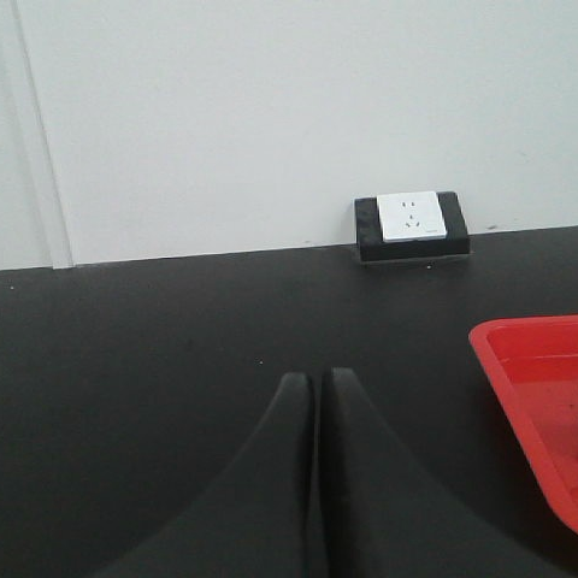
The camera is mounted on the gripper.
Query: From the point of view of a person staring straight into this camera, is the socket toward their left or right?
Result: left
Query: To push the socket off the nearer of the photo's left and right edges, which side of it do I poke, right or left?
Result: left
